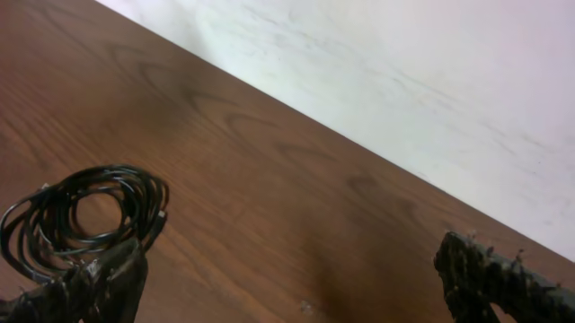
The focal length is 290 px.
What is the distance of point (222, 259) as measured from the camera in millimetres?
360

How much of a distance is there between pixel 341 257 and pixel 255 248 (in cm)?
11.9

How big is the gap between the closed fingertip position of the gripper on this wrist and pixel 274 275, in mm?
287

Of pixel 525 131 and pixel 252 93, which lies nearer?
pixel 525 131

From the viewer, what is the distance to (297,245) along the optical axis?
394 mm

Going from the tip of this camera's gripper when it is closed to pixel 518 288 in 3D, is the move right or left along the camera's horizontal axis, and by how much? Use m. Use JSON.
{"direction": "right", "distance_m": 0.051}

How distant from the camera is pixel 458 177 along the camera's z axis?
0.493m

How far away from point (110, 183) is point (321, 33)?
37.8cm

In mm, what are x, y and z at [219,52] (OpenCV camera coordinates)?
(-130, -215, 580)

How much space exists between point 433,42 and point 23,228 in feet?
1.831

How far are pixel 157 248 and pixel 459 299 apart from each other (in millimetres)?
343

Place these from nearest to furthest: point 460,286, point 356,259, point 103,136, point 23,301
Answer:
point 23,301, point 460,286, point 356,259, point 103,136

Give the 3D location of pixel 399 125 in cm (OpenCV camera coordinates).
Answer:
(19.2, -5.9, 48.8)

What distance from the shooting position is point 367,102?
19.38 inches

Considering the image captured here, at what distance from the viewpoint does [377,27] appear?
41.5 cm

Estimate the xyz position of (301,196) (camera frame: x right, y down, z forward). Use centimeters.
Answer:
(2.5, 5.6, 44.5)

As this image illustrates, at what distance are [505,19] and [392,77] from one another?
0.148m

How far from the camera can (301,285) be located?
14.20 inches

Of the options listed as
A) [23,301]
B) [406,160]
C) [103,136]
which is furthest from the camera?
[406,160]

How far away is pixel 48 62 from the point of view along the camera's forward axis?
0.506 m

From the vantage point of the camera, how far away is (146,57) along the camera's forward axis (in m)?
0.574

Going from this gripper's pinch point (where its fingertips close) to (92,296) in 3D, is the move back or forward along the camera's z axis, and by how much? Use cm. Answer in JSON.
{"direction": "back", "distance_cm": 2.5}

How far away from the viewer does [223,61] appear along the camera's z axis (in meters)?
0.589

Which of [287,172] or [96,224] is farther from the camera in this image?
[287,172]

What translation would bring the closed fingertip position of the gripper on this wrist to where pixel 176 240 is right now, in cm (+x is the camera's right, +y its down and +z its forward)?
(-13.5, 6.5, 26.7)

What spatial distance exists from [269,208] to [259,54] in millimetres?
291
